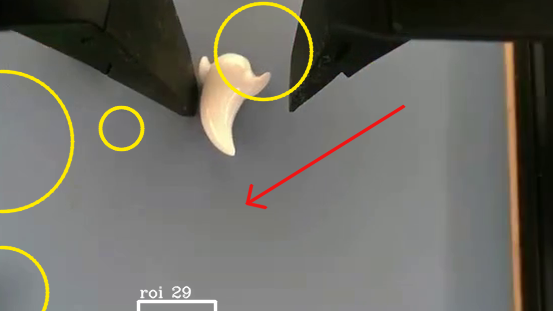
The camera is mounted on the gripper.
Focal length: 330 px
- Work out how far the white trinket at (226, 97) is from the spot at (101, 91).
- 4.1cm
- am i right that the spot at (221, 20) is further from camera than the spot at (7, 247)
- yep
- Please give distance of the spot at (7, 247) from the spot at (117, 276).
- The distance is about 3.2cm.
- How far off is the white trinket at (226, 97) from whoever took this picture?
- Maybe 9.9cm.
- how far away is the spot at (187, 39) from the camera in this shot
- About 10.9cm.
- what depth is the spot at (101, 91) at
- Maybe 10.2cm.
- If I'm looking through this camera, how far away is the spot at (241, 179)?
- About 10.3cm from the camera.
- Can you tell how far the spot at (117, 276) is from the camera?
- Roughly 9.3cm.
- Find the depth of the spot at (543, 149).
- The depth is 11.2cm.
